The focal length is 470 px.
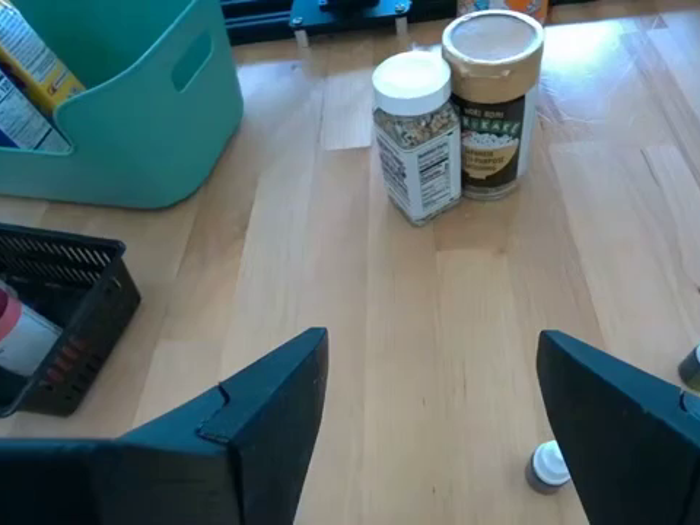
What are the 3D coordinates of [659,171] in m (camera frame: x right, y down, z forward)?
(0.227, -0.067, 0.327)

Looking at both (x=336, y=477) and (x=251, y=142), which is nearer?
(x=336, y=477)

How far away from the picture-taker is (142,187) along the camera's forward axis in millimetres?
371

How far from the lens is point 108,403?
304mm

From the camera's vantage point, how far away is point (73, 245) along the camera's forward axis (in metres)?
0.322

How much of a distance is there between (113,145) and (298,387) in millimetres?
307

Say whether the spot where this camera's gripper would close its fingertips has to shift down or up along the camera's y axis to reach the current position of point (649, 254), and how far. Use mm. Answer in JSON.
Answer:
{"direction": "up", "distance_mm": 25}

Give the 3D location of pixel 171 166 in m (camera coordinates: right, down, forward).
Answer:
(-0.134, -0.072, 0.368)

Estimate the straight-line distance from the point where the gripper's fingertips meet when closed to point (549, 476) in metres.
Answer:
0.141

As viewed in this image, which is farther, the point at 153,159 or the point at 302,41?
the point at 302,41

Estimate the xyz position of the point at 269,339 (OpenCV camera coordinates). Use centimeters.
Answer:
(-5.1, 4.9, 30.9)

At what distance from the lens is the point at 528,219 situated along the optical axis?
0.324 m

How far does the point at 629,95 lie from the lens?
380 mm

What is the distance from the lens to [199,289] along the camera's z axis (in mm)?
343

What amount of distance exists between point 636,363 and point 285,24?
1.541 feet

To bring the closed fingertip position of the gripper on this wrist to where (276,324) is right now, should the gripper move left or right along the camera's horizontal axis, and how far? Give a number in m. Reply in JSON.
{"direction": "left", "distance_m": 0.067}

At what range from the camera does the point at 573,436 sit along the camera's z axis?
0.278ft

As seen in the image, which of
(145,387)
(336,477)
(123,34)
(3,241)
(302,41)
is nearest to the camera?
(336,477)

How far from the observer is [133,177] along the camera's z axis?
360 millimetres

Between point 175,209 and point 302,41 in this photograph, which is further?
point 302,41

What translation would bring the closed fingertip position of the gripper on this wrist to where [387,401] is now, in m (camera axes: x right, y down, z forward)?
(0.003, 0.060, 0.161)

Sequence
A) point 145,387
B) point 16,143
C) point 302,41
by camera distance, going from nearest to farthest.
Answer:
point 145,387 < point 16,143 < point 302,41

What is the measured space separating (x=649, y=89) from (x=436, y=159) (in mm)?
231

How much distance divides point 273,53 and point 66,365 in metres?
0.373

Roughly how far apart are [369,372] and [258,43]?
1.353 feet

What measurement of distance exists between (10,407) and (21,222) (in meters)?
0.225

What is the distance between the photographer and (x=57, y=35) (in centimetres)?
48.4
